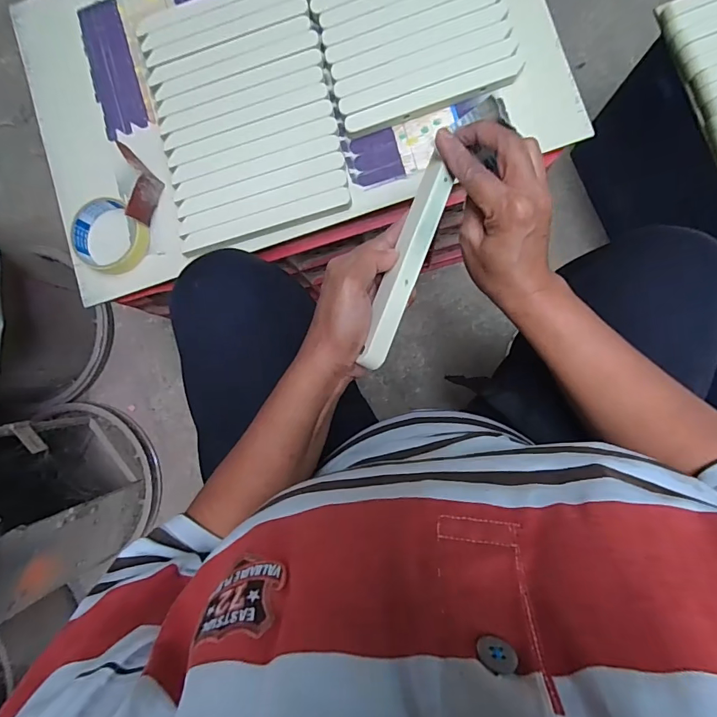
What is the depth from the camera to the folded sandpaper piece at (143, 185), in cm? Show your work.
Edge pixels: (118, 141), (148, 226)
Real size parallel to the image plane: about 10.3 cm
Size in the image = sqrt((148 - 118)^2 + (226 - 141)^2) = 90 px
Focal length: about 440 px
Depth = focal length * real size / size in the image = 440 * 10.3 / 90 = 50.4 cm
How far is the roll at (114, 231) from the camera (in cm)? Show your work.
Edge pixels: (70, 235), (150, 236)
Real size parallel to the image plane: about 9.3 cm
Size in the image = sqrt((150 - 70)^2 + (236 - 235)^2) = 80 px
Depth = focal length * real size / size in the image = 440 * 9.3 / 80 = 51.2 cm
